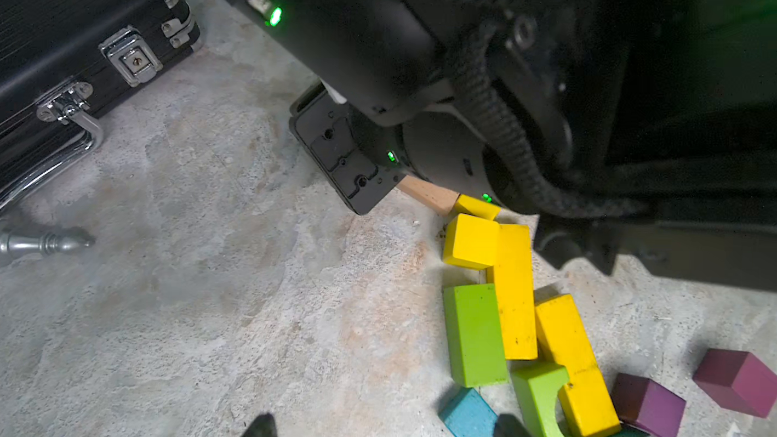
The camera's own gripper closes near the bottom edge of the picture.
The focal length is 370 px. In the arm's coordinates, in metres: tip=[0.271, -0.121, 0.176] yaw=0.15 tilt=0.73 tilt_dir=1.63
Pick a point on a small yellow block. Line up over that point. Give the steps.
Small yellow block: at (473, 235)
Going straight down, the gripper lands at: (364, 359)
Offset right in the image ≈ 0.073 m
Offset up in the image ≈ 0.078 m
Image right, in the arm's axes = (cos(yaw), sin(yaw)) = (cos(0.15), sin(0.15)) = (0.989, 0.149)
Image up, in the arm's axes = (-sin(yaw), cos(yaw)) = (-0.149, 0.989)
Move = offset right × image right + offset up × image up = 0.073 × (0.989, 0.149) + 0.078 × (-0.149, 0.989) = (0.061, 0.088) m
Goal = tip + move = (0.271, -0.121) + (0.061, 0.088) = (0.332, -0.033) m
Length of the move = √(0.061² + 0.088²) = 0.107 m
Already lined up (within 0.02 m)? 0.107 ≥ 0.02, so no
